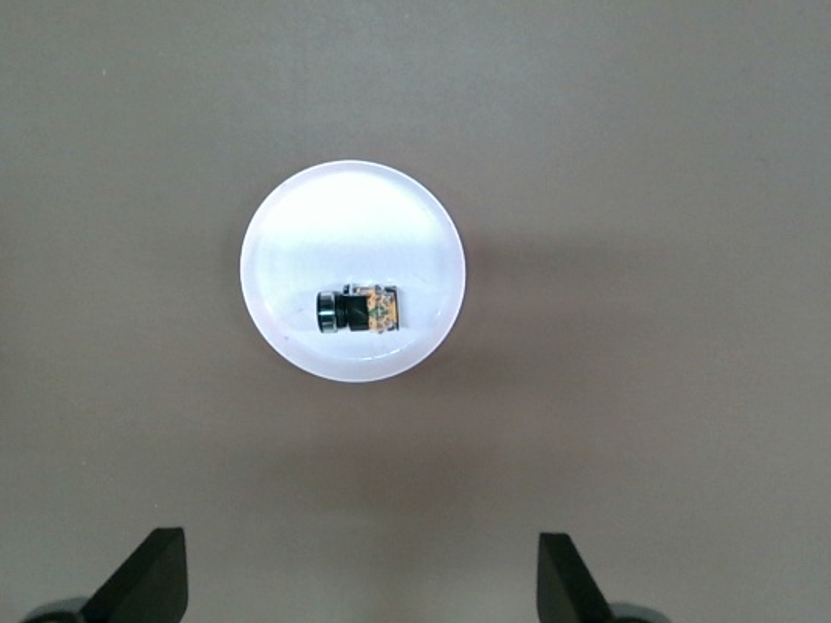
Prompt: what's the side-to-side gap from the fingers to the white plate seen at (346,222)
I need it in cm. A rough figure will do. Don't use digits.
Response: four centimetres to the left

Prompt: What's the approach distance from the fingertips to the white plate? I need it in cm. A rough figure will do. Don't use digits.
Response: thirty-five centimetres

Prompt: Which vertical way does the arm shift, in its camera's picture, to aim straight at the white plate?
Response: up

